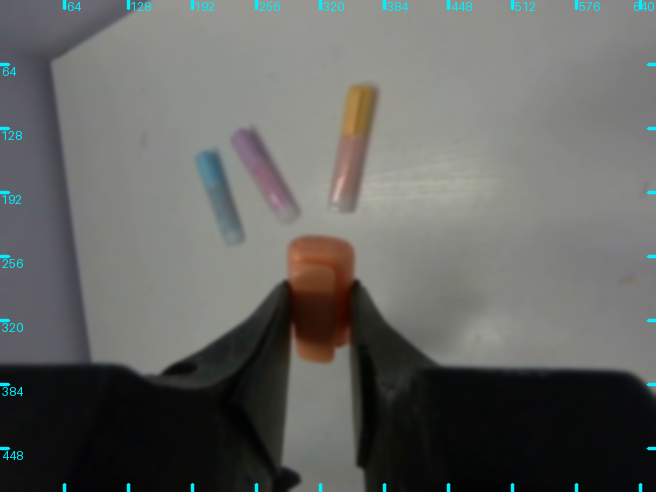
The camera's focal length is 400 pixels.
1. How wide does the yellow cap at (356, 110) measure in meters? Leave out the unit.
0.025
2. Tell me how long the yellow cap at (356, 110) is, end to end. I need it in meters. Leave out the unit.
0.045
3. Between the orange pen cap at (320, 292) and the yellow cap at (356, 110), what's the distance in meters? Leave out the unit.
0.264
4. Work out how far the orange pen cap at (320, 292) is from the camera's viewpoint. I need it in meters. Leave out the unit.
0.135
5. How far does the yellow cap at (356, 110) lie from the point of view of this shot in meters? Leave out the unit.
0.360
